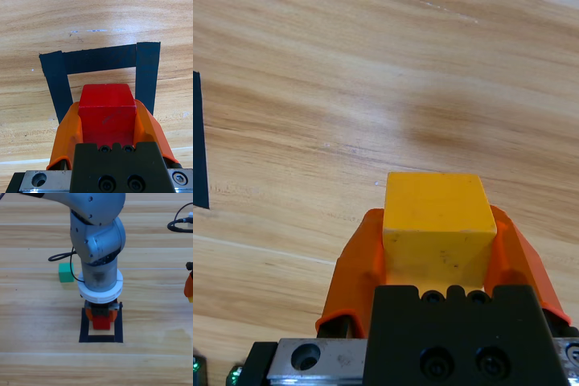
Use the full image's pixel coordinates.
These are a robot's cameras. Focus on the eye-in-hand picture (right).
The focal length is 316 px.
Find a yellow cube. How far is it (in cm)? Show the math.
Pixel: (437, 226)
Edge pixels: (383, 234), (496, 234)
Size in pixels = 496 - 383 = 113 px
Actual size ≈ 4.0 cm
Distance from the camera = focal length * actual size / size in pixels = 316 * 4.0 / 113 = 11.2 cm
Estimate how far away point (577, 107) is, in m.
0.206
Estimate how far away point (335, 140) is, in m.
0.220
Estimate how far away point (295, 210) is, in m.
0.245
